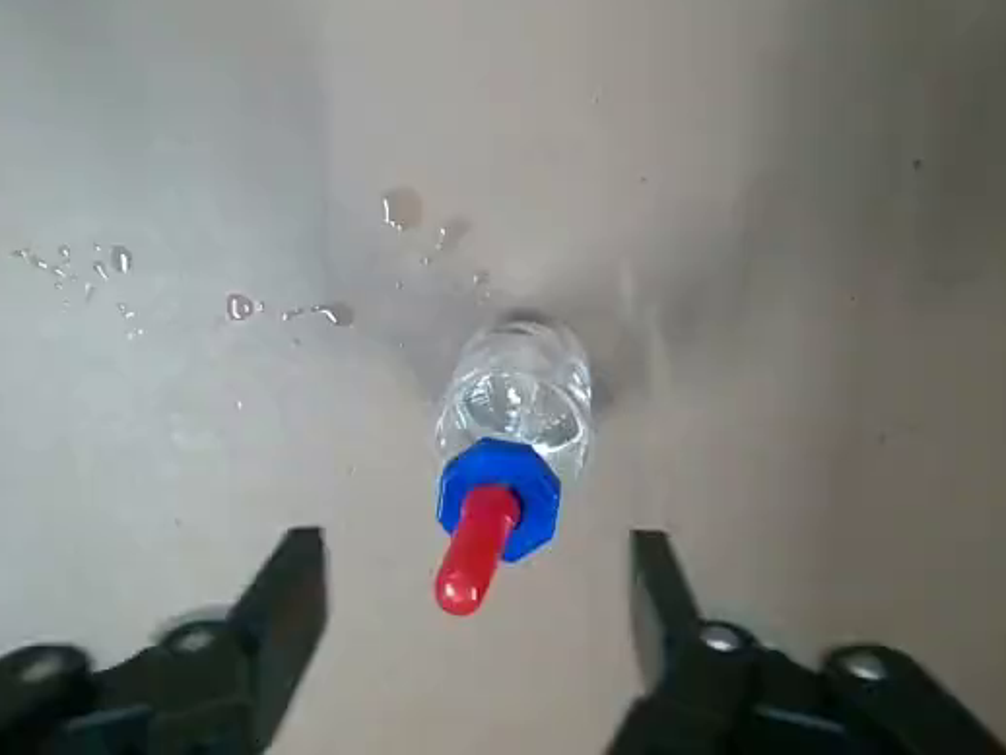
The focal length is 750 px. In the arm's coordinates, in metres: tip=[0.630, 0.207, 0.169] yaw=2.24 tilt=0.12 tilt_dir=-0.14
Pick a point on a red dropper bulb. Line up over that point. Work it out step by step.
Red dropper bulb: pixel (492, 511)
Where the gripper would land: (513, 438)
Gap right in the image ≈ -0.004 m
Gap up in the image ≈ -0.012 m
Image right, in the arm's axes = (cos(yaw), sin(yaw)) = (cos(2.24), sin(2.24)) = (-0.620, 0.784)
Image up, in the arm's axes = (-sin(yaw), cos(yaw)) = (-0.784, -0.620)
Move = gap right × image right + gap up × image up = -0.004 × (-0.620, 0.784) + (-0.012) × (-0.784, -0.620) = (0.012, 0.004) m
Goal = tip + move = (0.630, 0.207) + (0.012, 0.004) = (0.642, 0.211) m
Length of the move = √(0.012² + 0.004²) = 0.013 m
Already lined up (within 0.02 m)? 0.013 < 0.02, so yes
